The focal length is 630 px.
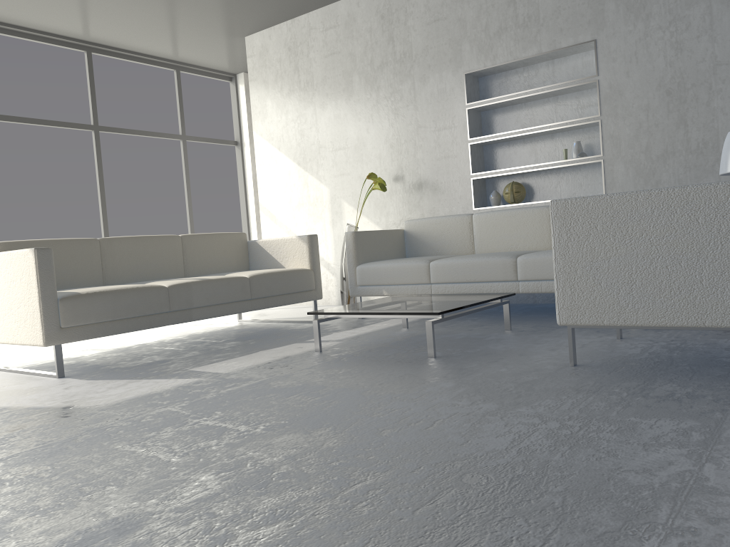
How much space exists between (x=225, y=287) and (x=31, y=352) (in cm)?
133

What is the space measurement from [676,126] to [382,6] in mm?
2397

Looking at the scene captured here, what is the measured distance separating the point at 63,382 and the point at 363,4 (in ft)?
12.1

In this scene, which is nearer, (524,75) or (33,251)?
(33,251)

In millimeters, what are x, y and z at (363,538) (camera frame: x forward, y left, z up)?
(1053, 3, -441)

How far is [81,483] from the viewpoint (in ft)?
4.69

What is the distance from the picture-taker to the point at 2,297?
9.80ft

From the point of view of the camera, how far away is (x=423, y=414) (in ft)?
5.82

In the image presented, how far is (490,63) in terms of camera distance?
4.42 metres

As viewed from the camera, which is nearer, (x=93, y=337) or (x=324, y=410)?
(x=324, y=410)

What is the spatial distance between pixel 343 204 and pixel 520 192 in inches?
60.3

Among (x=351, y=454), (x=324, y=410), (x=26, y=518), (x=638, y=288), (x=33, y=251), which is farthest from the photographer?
(x=33, y=251)

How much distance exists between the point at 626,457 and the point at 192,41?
221 inches

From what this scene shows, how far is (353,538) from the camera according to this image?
3.46ft

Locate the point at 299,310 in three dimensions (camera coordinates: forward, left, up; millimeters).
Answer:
(5233, 540, -304)

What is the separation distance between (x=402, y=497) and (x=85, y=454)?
92 cm

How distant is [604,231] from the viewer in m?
2.08

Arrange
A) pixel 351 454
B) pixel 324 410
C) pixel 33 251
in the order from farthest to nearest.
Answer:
1. pixel 33 251
2. pixel 324 410
3. pixel 351 454

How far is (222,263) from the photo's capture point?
171 inches

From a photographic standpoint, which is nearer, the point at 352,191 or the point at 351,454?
the point at 351,454

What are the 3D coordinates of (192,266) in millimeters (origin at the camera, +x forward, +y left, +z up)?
(4145, 1133, 44)

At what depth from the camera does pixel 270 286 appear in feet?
12.7

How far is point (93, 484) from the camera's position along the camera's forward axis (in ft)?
4.64
